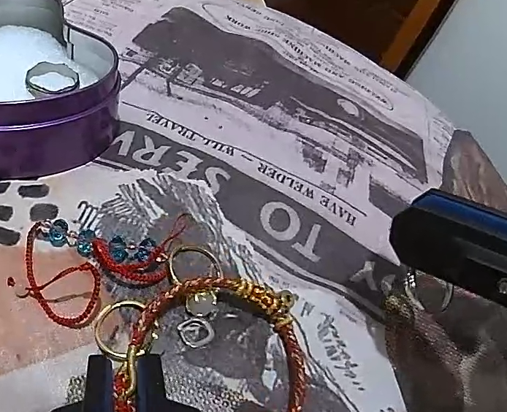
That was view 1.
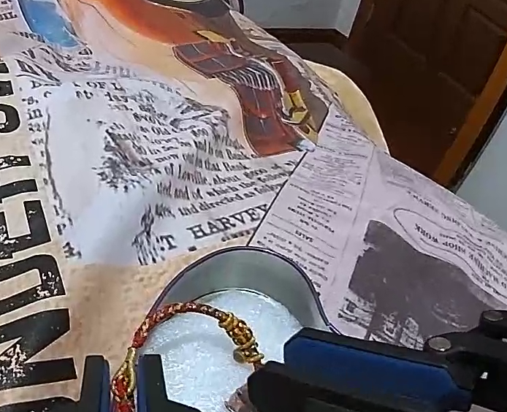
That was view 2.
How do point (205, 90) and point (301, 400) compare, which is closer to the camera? point (301, 400)
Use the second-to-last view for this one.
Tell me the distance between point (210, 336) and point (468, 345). 10.9 cm
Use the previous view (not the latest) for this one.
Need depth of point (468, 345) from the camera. 16.4 cm
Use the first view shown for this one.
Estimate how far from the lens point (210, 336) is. 13.3 cm
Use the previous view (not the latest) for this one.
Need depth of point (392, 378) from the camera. 14.2 cm
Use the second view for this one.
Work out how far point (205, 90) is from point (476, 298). 23.6 cm
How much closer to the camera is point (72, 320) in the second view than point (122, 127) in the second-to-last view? 2.9 cm
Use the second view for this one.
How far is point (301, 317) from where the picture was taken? 17.3 cm
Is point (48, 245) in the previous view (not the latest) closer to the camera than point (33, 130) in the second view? yes
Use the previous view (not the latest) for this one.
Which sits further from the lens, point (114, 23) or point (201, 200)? point (114, 23)
